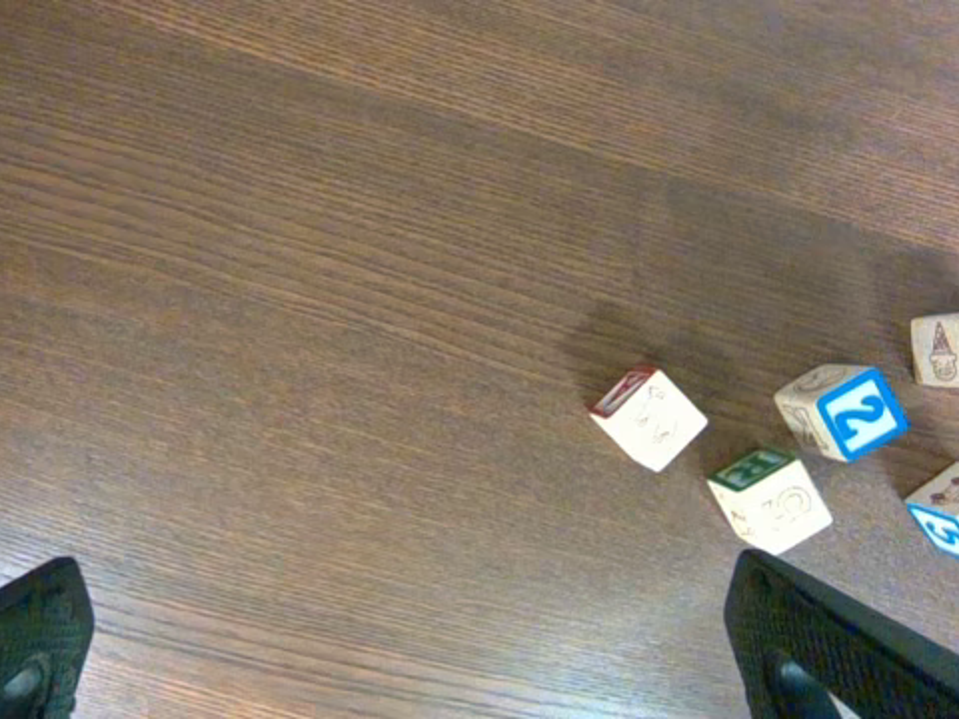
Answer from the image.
The horizontal offset in the image from the tool tip to the red-edged cube at pixel <648, 418> is 9.6 centimetres to the right.
Projected onto the approach axis, the distance from the fingertips to the green-edged cube at pixel <770, 498> comes to 14.2 centimetres.
The side of the gripper that the green-edged cube at pixel <770, 498> is on is the right.
The numbered cube at pixel <844, 412> lies at roughly 26.3 centimetres from the camera.
To line up with the numbered cube at pixel <844, 412>, the gripper must shift right.
